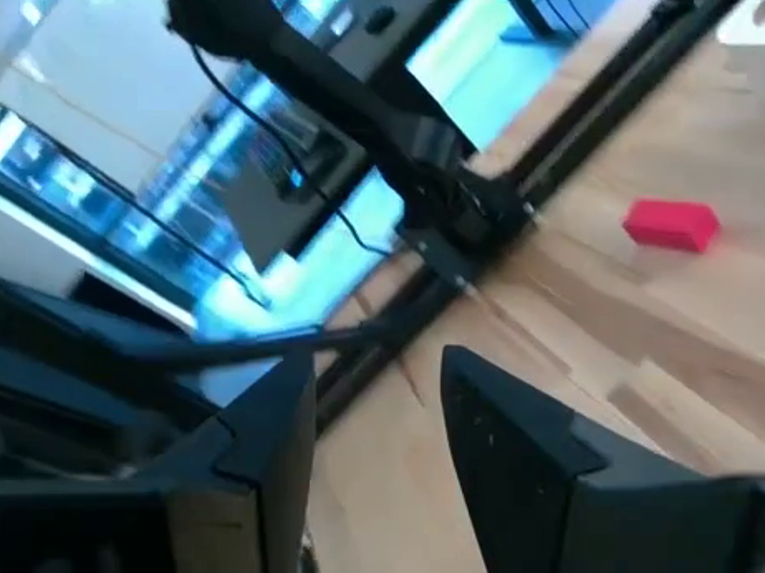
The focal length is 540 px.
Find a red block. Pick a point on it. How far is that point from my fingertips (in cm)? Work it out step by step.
Where the fingertips would meet: at (383, 369), depth ≈ 10.9 cm
Red block: at (666, 224), depth ≈ 43.5 cm
Ahead = object depth - fingertip depth = 43.5 - 10.9 = 32.6 cm
Right of the fingertips ≈ 26.3 cm
Down from the fingertips ≈ -6.2 cm
Distance = sqrt(ahead^2 + right^2 + down^2) = sqrt(32.6^2 + 26.3^2 + (-6.2)^2) = 42.3 cm
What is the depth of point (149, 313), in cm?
360.6
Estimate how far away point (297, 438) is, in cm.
8.1
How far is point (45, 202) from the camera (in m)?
3.387
